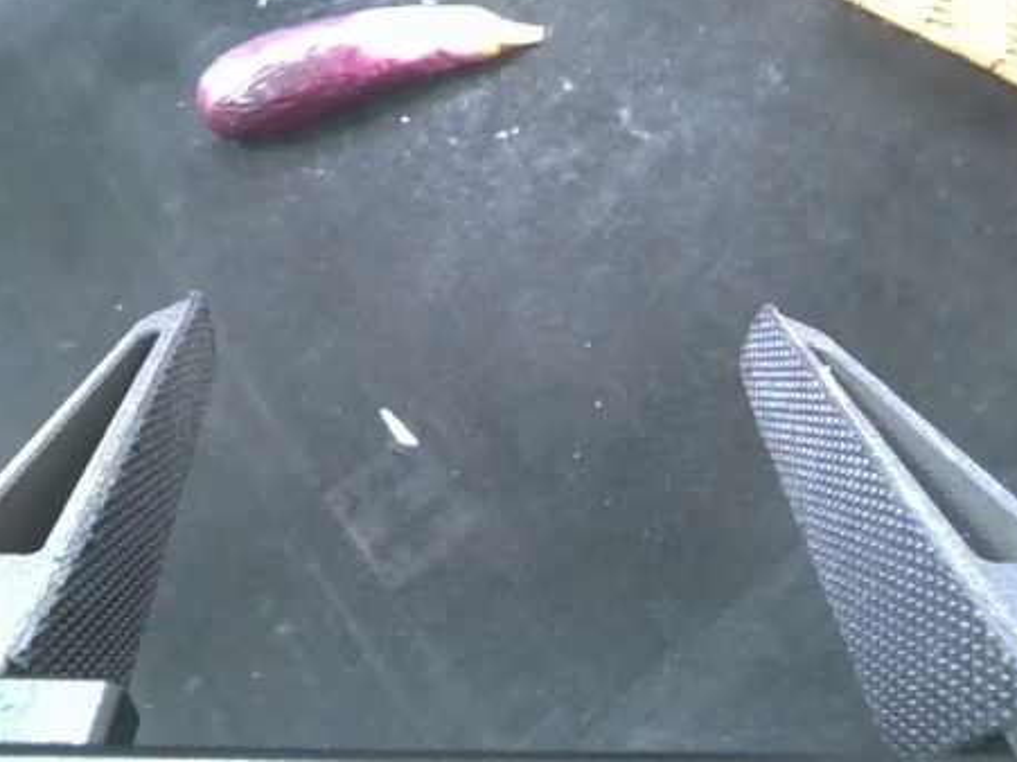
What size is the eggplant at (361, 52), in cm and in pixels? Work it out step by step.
Physical size ~ 15.0 cm
Opposite edges: (199, 109), (486, 9)
Size in the image = sqrt((486 - 199)**2 + (109 - 9)**2) = 304 px
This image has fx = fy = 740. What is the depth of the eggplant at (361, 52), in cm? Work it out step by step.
Distance from the camera = focal length * physical size / size in the image = 740 * 15.0 / 304 = 36.5 cm
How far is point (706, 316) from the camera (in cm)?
28.9
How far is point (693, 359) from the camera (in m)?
0.284
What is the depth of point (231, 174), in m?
0.385
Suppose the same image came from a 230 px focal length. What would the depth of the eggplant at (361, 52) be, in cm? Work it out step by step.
Distance from the camera = focal length * physical size / size in the image = 230 * 15.0 / 304 = 11.3 cm
